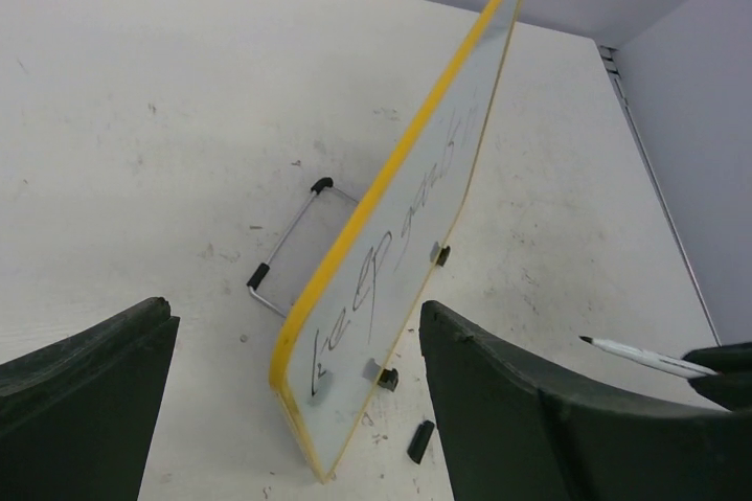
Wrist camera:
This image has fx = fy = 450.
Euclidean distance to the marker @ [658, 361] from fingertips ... 10.0 inches.
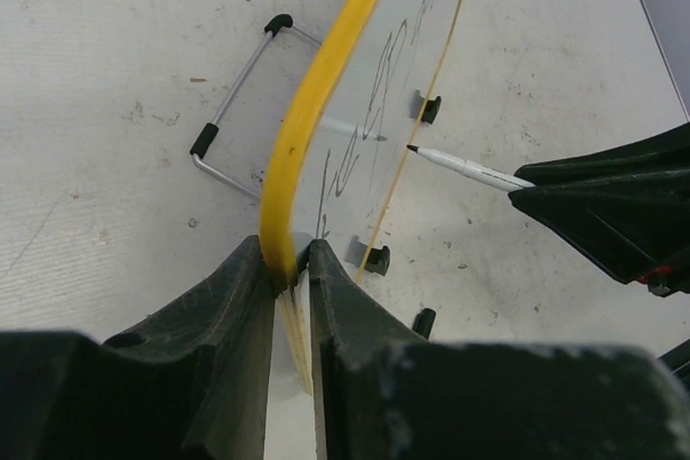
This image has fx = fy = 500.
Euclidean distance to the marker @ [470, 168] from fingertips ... 7.2 inches.
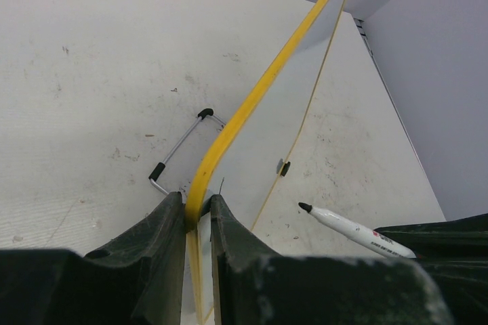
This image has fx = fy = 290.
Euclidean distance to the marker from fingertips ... 3.5 inches.
